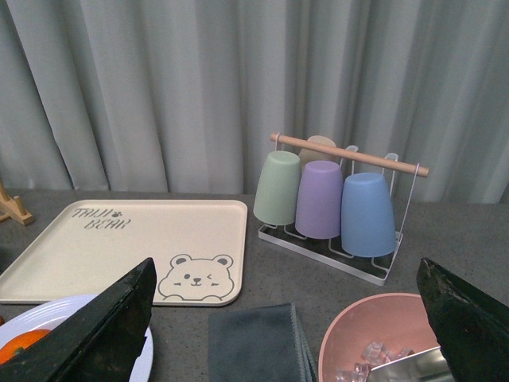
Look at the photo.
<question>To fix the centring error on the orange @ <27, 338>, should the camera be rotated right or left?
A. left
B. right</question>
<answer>A. left</answer>
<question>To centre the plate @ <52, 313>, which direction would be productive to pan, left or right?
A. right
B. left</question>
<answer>B. left</answer>
